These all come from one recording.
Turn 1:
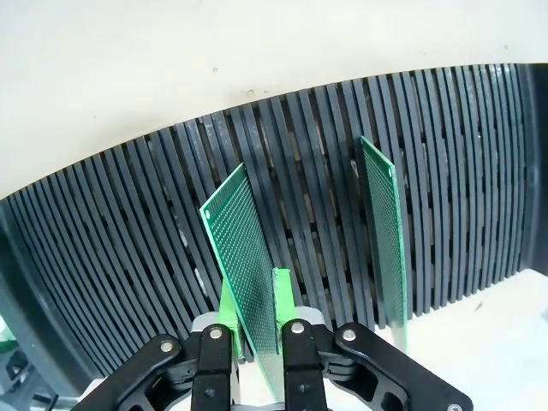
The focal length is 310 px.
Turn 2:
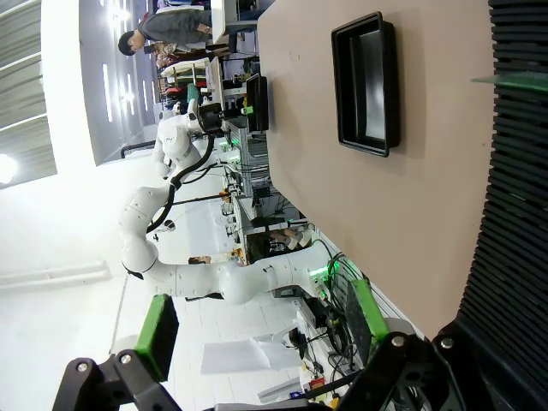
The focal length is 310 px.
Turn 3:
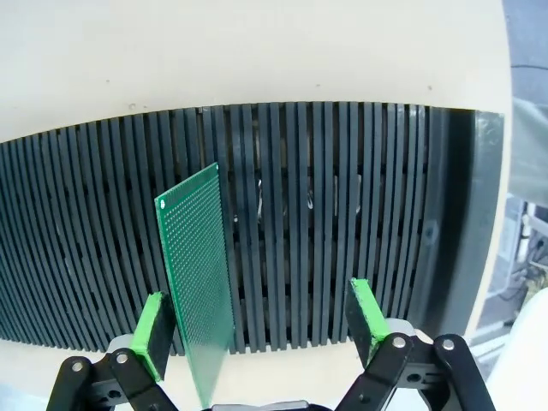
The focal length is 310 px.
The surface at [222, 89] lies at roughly 19 cm from the camera.
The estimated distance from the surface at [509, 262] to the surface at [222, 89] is 173 cm.
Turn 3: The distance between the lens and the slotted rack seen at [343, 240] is 20 cm.
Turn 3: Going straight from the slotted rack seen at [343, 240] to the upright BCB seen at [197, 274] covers 10 cm.
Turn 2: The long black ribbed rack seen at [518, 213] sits 21 cm from the camera.
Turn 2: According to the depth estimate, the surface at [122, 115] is 495 cm from the camera.
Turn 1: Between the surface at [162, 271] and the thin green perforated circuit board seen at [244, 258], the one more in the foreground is the thin green perforated circuit board seen at [244, 258].
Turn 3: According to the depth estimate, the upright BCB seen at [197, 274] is 14 cm from the camera.
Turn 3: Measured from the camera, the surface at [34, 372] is 24 cm away.
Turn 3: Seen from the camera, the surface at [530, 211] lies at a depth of 122 cm.
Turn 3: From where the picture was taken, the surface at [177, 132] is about 17 cm away.
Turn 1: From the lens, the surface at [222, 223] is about 12 cm away.
